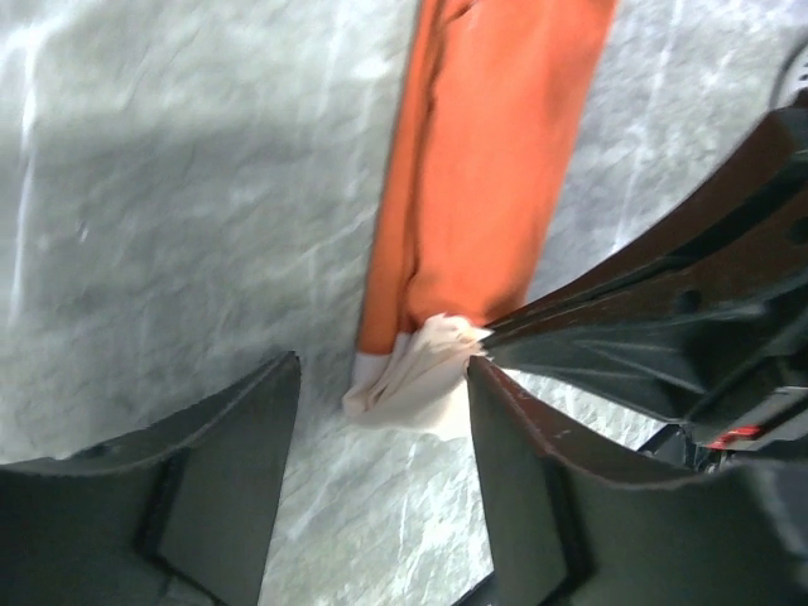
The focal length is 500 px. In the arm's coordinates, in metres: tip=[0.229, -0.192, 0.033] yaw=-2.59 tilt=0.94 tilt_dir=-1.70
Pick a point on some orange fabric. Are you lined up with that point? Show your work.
Orange fabric: at (500, 70)
Where the gripper would land, going straight down: (339, 347)
Gap right in the picture ≈ 0.058 m
Gap up in the picture ≈ 0.095 m
Picture right, in the arm's axes = (cos(yaw), sin(yaw)) = (cos(-2.59), sin(-2.59)) = (-0.852, -0.524)
Picture up, in the arm's axes = (-sin(yaw), cos(yaw)) = (0.524, -0.852)
Move = gap right × picture right + gap up × picture up = 0.058 × (-0.852, -0.524) + 0.095 × (0.524, -0.852) = (0.000, -0.111) m
Goal = tip + move = (0.229, -0.192) + (0.000, -0.111) = (0.229, -0.303) m
Distance to move = √(0.000² + (-0.111)²) = 0.111 m
Lined up (within 0.02 m)? 0.111 ≥ 0.02, so no
